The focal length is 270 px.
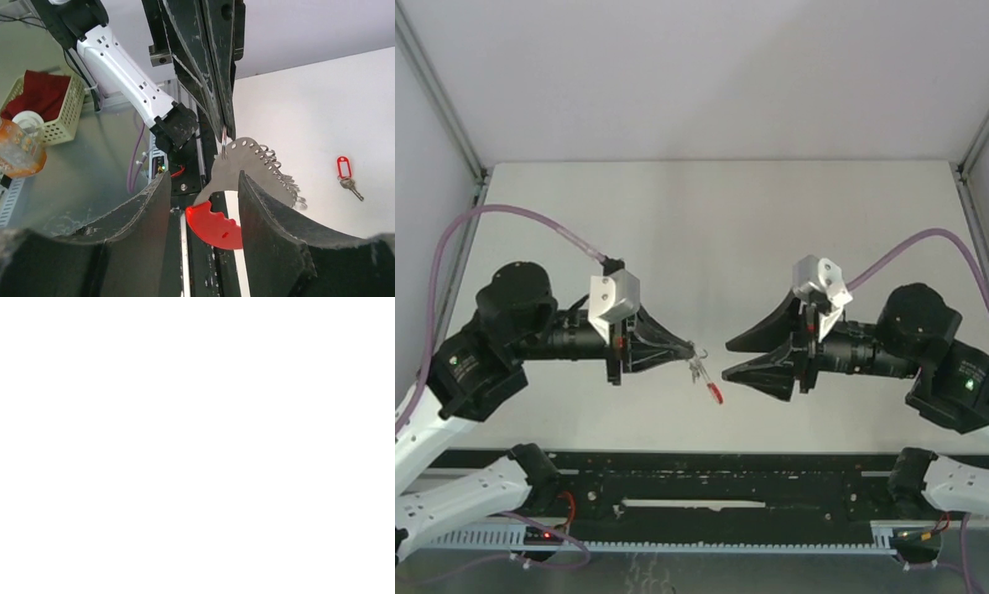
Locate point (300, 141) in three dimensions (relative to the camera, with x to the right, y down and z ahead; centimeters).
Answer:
(23.1, -1.6, 59.0)

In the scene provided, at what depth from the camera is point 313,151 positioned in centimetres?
56.8

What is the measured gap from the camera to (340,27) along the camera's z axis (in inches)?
28.93

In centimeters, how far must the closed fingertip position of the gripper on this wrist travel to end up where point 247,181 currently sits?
3.1

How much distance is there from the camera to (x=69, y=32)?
1.485 feet

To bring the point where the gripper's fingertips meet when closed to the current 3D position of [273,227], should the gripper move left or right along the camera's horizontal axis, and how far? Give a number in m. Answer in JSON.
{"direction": "right", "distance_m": 0.018}

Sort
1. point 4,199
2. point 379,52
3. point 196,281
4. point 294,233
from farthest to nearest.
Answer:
point 379,52 > point 4,199 > point 196,281 > point 294,233

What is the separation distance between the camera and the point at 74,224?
575 millimetres

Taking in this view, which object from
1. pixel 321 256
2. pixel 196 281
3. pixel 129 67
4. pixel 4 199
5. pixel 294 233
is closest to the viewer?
pixel 321 256

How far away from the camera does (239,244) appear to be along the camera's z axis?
0.792 feet

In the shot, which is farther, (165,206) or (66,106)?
(66,106)

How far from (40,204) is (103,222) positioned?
64.9 centimetres

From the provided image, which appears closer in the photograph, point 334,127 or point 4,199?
point 334,127

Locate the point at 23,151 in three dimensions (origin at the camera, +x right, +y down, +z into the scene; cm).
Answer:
(-41.0, 0.7, 63.7)

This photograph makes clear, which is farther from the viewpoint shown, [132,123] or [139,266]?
[132,123]

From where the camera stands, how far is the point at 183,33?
0.165 m

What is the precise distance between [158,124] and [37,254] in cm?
46.7

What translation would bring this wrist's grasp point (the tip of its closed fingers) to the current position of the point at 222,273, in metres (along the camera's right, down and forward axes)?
(0.040, 0.199, 0.309)

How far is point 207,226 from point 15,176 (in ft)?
2.160

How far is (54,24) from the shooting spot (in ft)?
1.446

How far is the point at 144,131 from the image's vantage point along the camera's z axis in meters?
0.710

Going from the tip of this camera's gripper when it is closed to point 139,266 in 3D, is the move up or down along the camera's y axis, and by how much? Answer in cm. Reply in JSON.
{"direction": "down", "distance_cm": 1.7}

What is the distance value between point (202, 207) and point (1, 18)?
2.261 feet

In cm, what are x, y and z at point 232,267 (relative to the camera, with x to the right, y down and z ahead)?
(6.2, 20.9, 46.1)

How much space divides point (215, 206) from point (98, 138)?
0.387m

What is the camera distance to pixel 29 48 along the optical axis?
32.43 inches

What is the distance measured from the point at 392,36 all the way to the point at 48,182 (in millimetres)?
1043
